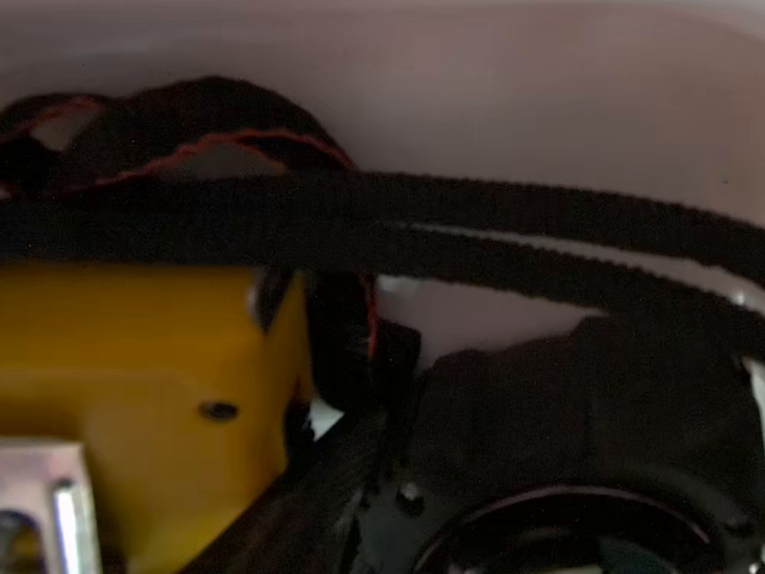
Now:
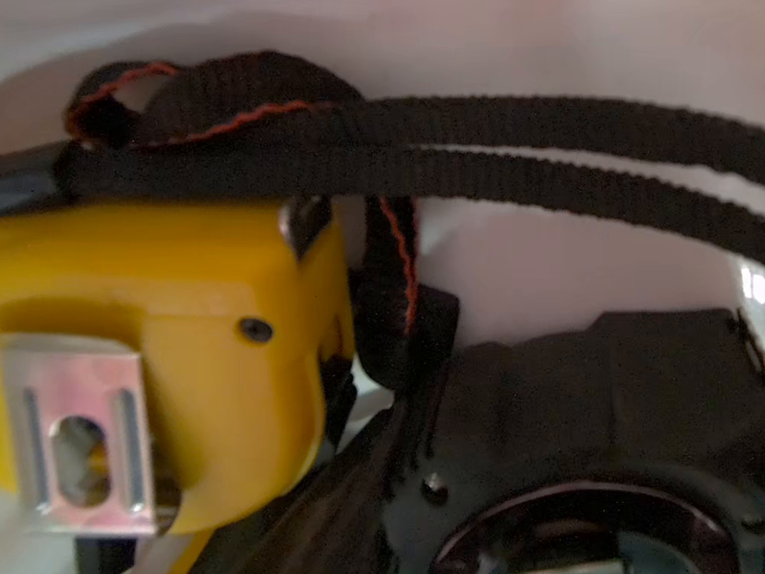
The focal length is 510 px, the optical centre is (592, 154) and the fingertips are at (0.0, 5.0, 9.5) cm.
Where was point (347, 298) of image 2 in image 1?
[306, 337]
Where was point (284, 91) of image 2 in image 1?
[233, 119]
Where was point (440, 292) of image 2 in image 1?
[402, 327]
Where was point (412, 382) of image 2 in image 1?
[382, 393]
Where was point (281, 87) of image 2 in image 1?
[229, 115]
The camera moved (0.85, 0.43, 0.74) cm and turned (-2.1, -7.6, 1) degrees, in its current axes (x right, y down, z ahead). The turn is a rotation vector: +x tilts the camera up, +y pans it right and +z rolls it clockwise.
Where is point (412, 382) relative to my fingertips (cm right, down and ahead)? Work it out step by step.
Match in image 1: (382, 393)
Lens distortion: small
With the camera's turn undone = (382, 393) rotated by (2.1, 7.6, -1) degrees = (464, 364)
Disparity in x = 464 - 412 = 52 px
Pixels from centre = 464 - 592 = -128 px
Depth = (focal length · move right - pixels from centre · move ahead) / disparity = (510 · 0.85 - (-128) · 0.74) / 52 = (433.5 - (-94.72)) / 52 = 528.22 / 52 = 10.2 cm
Right of the camera ≈ -3.6 cm
Down from the camera ≈ 4.3 cm
Offset = (right, down, depth) - fingertips = (-3.6, 4.3, 10.2) - (0.0, 5.0, 9.5) = (-3.6, -0.7, 0.7) cm
Between the fingers? maybe
